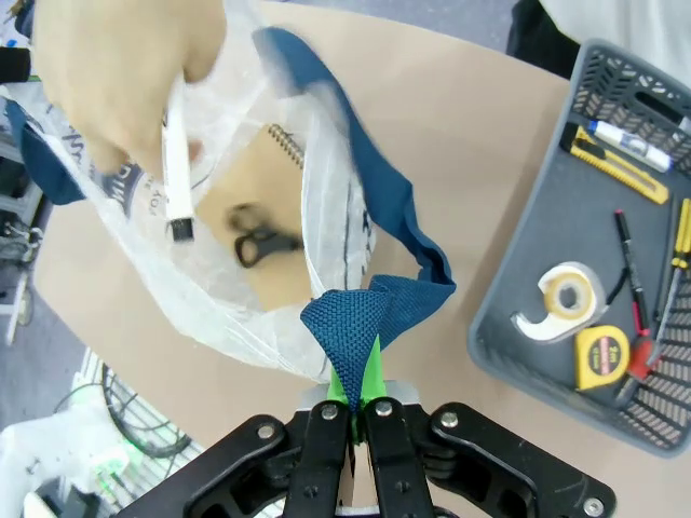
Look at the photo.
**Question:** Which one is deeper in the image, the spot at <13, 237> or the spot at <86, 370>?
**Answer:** The spot at <13, 237> lies farther out.

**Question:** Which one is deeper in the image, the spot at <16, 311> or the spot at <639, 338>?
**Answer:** The spot at <16, 311> lies farther out.

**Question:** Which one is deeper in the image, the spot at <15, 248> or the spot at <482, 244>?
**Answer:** The spot at <15, 248> lies farther out.

